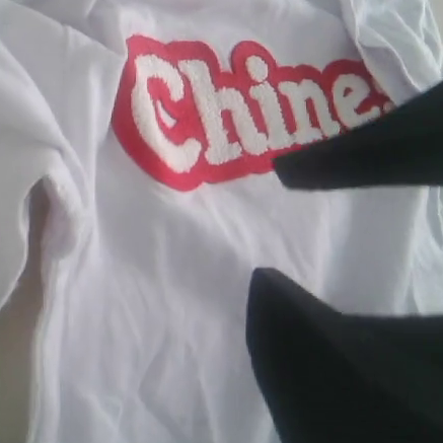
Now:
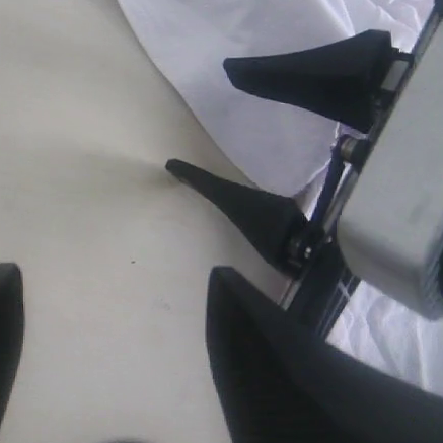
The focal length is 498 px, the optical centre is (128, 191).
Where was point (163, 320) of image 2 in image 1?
out of view
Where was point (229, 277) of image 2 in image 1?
on the gripper
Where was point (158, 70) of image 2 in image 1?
out of view
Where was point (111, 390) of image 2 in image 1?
out of view
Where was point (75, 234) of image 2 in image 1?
out of view
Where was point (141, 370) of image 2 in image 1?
out of view
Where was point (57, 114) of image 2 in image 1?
out of view
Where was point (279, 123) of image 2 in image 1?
out of view
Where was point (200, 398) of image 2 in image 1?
out of view
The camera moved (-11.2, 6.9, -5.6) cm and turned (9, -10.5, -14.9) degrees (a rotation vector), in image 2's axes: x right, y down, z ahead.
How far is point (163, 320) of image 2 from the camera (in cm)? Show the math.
Same point in image 1: out of view, so can't triangulate
Depth ~ 22.6 cm
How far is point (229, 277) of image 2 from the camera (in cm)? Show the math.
Same point in image 1: it moves with the camera, so can't triangulate
Depth ~ 10.9 cm
